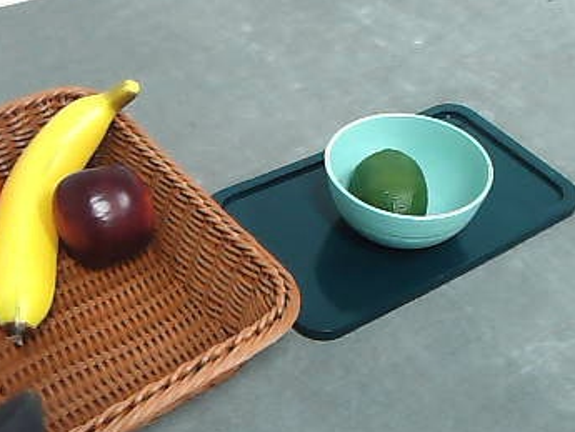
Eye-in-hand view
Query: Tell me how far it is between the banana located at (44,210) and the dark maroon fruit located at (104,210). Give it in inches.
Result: 1.9 inches
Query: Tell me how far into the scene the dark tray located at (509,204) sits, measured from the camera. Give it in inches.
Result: 23.1 inches
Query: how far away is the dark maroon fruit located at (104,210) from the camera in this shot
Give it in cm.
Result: 48.6 centimeters
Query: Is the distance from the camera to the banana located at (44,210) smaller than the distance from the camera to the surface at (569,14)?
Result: yep
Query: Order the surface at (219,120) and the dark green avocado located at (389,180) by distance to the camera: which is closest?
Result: the dark green avocado located at (389,180)
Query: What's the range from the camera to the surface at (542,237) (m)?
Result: 0.565 meters
